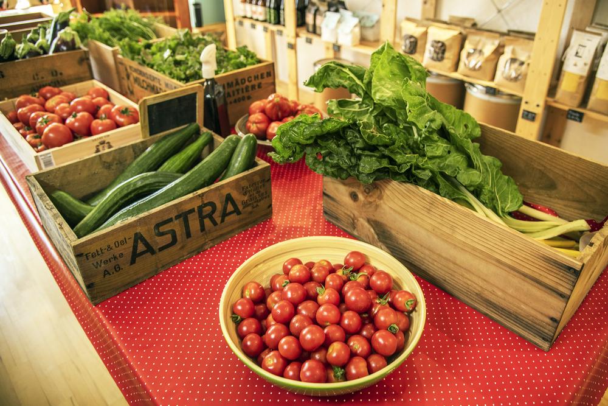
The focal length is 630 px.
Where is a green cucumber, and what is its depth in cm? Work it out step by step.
Pixel: (183, 182)
Edges: (95, 230), (239, 139)
Size in pixels = √((239 − 95)² + (230 − 139)²) = 170 px
Physical size ≈ 29.5 cm
Distance = focal length × physical size / size in pixels = 630 × 29.5 / 170 = 109.3 cm
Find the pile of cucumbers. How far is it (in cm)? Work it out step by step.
Pixel: (158, 178)
Edges: (64, 218), (253, 137)
Size in pixels = √((253 − 64)² + (218 − 137)²) = 206 px
Physical size ≈ 36.5 cm
Distance = focal length × physical size / size in pixels = 630 × 36.5 / 206 = 111.6 cm
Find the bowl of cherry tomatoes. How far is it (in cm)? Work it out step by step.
Pixel: (321, 315)
Edges: (219, 313), (425, 316)
Size in pixels = √((425 − 219)² + (316 − 313)²) = 206 px
Physical size ≈ 29.0 cm
Distance = focal length × physical size / size in pixels = 630 × 29.0 / 206 = 88.7 cm
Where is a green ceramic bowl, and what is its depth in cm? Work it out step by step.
Pixel: (316, 253)
Edges: (223, 293), (425, 311)
Size in pixels = √((425 − 223)² + (311 − 293)²) = 203 px
Physical size ≈ 30.7 cm
Distance = focal length × physical size / size in pixels = 630 × 30.7 / 203 = 95.3 cm
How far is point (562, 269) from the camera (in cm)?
84.0
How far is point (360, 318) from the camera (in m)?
0.892
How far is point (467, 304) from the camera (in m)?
0.986
